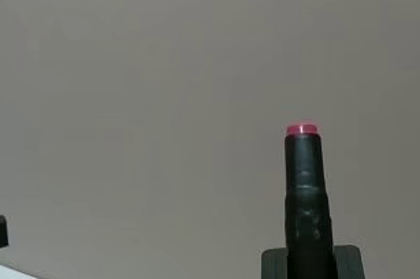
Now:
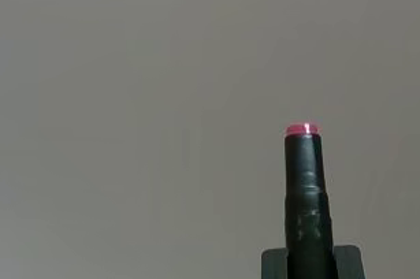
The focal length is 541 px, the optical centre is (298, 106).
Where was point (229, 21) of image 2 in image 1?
[201, 58]
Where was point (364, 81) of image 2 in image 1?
[300, 90]
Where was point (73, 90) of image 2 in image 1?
[101, 121]
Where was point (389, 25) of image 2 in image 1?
[310, 49]
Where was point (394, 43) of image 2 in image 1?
[315, 61]
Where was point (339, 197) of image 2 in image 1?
hidden
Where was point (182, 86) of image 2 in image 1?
[177, 109]
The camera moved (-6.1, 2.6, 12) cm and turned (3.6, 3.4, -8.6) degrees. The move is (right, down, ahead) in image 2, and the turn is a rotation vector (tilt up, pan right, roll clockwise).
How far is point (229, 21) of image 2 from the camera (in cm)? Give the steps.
Same point in image 1: (201, 58)
Lens distortion: small
Without the rotation = (201, 58) rotated by (-3.6, -3.4, 8.6) degrees = (174, 75)
Shift in x = 174 - 229 = -55 px
Pixels from centre = 174 - 298 = -124 px
Depth = (focal length * move right - pixels from centre * move ahead) / shift = (541 * (-6.1) - (-124) * 12) / (-55) = (-3300.1 - (-1488)) / (-55) = -1812.1 / (-55) = 32.9 cm
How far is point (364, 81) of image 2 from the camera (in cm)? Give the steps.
Same point in image 1: (300, 90)
Lens distortion: small
Without the rotation = (300, 90) rotated by (-3.6, -3.4, 8.6) degrees = (268, 122)
Shift in x = 268 - 364 = -96 px
Pixels from centre = 268 - 298 = -30 px
Depth = (focal length * move right - pixels from centre * move ahead) / shift = (541 * (-6.1) - (-30) * 12) / (-96) = (-3300.1 - (-360)) / (-96) = -2940.1 / (-96) = 30.6 cm
